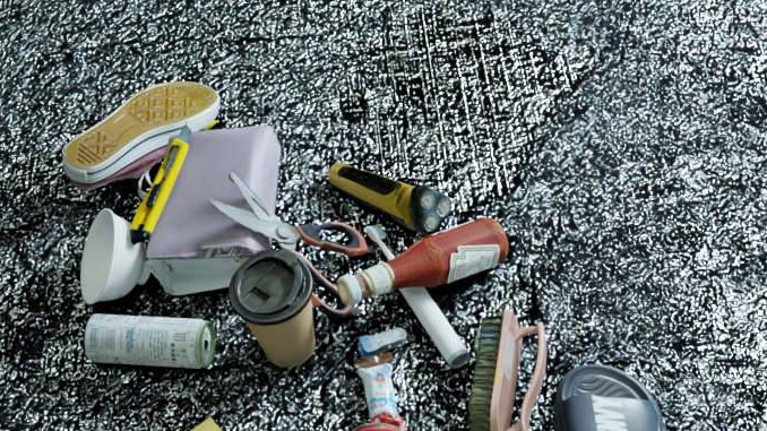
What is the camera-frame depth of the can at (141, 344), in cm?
121.9
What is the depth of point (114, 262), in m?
1.247
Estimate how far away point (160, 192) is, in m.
1.251
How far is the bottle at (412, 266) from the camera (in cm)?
118.1
